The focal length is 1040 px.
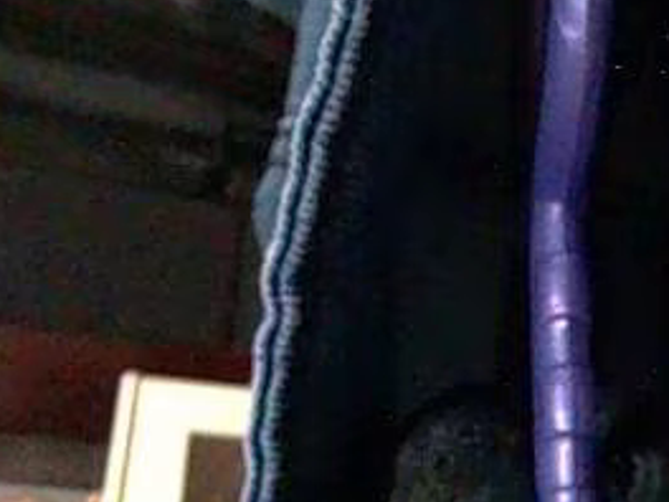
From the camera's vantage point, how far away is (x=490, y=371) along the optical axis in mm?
93

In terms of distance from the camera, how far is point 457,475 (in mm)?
76

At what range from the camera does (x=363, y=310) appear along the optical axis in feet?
0.289

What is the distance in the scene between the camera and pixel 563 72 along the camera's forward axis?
0.082 meters

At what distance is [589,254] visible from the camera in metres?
0.085

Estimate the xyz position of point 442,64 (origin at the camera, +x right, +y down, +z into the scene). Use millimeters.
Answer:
(9, -15, 86)

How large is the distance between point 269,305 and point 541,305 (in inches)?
0.87

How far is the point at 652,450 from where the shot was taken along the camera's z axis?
3.04 inches

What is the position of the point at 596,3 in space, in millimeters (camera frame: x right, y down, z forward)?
(21, -19, 81)

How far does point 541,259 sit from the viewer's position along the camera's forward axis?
84mm

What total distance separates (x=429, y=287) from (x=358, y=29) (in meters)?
0.025

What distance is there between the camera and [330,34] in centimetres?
7.9

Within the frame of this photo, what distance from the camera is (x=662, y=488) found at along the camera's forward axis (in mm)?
72

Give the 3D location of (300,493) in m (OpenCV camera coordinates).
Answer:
(-0.003, 0.021, 0.088)
